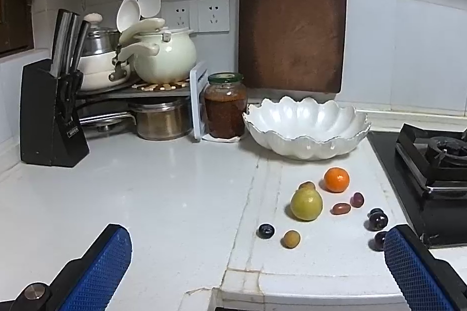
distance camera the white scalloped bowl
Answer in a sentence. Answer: Its depth is about 745 mm.
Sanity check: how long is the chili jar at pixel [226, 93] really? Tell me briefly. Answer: Roughly 155 mm.
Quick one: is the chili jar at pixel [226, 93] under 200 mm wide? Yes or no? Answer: yes
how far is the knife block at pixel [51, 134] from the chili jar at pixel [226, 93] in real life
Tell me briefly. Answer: About 406 mm.
